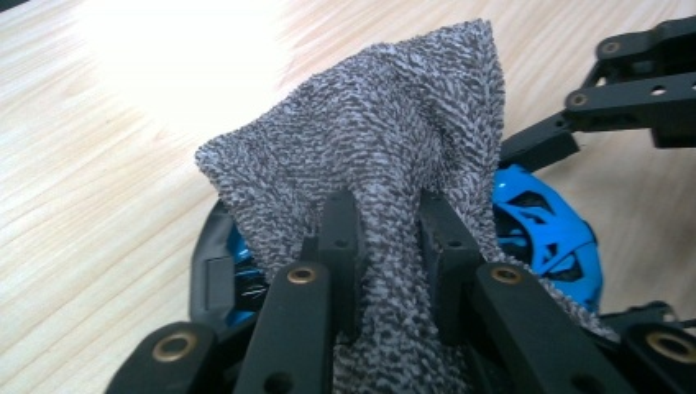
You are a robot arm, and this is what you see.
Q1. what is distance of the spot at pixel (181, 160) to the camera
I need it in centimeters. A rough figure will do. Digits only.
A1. 18

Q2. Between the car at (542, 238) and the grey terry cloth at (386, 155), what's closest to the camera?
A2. grey terry cloth

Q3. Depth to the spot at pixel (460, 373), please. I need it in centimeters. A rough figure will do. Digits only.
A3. 7

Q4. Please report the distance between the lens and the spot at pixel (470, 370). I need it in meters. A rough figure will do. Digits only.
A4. 0.07

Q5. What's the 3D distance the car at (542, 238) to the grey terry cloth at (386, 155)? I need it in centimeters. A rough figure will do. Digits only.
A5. 8

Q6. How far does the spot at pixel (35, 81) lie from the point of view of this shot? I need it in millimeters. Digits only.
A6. 212

